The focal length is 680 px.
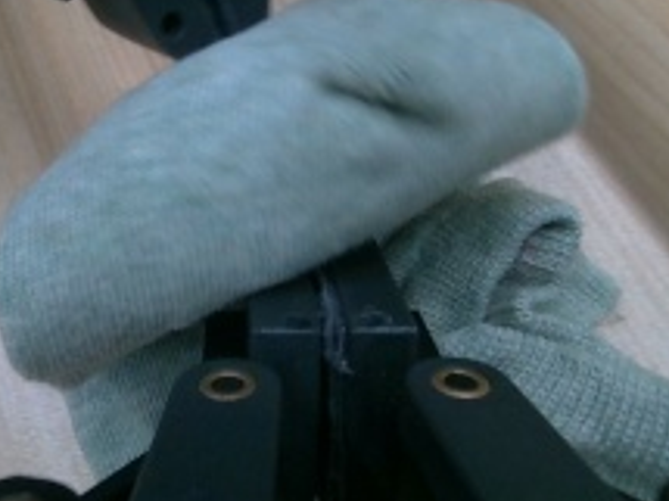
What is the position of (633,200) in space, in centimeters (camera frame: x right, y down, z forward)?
(5.1, -0.9, 12.5)

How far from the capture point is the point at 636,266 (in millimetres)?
121

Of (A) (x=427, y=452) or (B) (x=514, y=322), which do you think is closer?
(A) (x=427, y=452)

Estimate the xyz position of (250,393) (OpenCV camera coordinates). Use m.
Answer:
(-0.008, 0.013, 0.062)

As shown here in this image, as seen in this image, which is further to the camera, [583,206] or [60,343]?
[583,206]

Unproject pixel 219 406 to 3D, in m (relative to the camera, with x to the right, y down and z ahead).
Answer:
(-0.010, 0.014, 0.060)

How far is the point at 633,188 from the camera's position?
126mm

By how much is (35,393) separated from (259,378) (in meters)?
0.06

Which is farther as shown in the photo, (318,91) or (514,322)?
(514,322)

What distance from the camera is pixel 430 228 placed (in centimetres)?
9.5

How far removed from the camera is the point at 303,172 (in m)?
0.07

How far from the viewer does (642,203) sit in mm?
125

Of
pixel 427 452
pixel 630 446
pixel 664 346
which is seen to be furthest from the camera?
pixel 664 346

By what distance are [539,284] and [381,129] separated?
0.04 m

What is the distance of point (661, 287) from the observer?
0.12m

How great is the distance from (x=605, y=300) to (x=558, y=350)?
0.03 meters

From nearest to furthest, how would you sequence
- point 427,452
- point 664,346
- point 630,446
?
point 427,452 → point 630,446 → point 664,346

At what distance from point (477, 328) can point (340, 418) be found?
32mm

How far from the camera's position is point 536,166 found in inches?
4.99

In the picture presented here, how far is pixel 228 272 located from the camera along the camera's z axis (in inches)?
2.55

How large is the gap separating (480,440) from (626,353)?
6.7cm

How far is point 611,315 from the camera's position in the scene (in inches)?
4.61

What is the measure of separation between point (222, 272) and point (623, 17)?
112 millimetres
